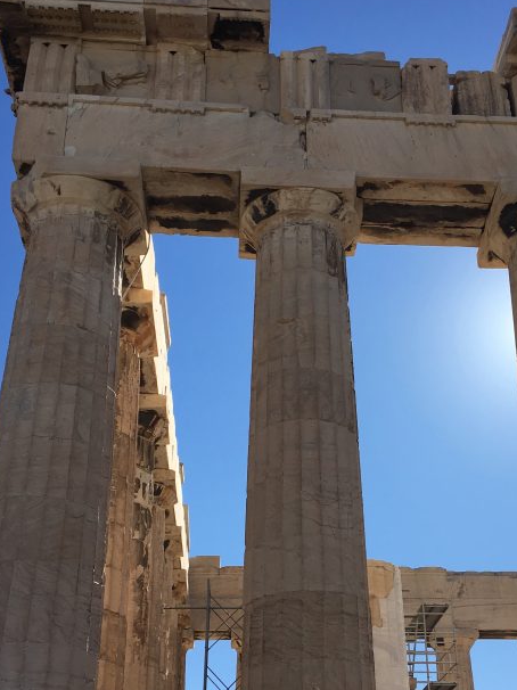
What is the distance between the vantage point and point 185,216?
21153mm

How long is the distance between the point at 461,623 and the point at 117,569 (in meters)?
22.0

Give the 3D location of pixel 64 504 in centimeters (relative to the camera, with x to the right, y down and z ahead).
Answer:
(-318, 263, 1561)

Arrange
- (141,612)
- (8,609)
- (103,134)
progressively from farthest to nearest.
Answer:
(141,612) > (103,134) > (8,609)

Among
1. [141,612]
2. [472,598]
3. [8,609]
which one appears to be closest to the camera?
[8,609]

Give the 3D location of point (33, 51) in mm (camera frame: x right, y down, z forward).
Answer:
(-4834, -6299, 21514)

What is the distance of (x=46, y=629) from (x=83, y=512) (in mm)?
2062

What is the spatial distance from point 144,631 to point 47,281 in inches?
482

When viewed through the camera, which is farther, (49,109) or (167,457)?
(167,457)

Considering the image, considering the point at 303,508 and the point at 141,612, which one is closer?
the point at 303,508

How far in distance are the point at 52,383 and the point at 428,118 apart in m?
10.2

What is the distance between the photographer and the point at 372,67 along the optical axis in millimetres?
22496

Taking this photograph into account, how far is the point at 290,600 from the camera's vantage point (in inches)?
589

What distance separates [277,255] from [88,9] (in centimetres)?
715

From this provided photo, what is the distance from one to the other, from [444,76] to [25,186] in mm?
9773

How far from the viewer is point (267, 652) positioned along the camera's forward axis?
14619 mm

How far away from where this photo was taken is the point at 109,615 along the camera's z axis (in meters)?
22.6

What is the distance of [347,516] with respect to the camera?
628 inches

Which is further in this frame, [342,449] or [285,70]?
[285,70]

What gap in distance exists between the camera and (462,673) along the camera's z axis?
38.6 metres

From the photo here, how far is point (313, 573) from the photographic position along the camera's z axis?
15171mm

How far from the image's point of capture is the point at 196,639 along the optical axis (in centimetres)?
3813

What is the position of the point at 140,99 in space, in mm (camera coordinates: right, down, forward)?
(-2483, -5186, 20919)
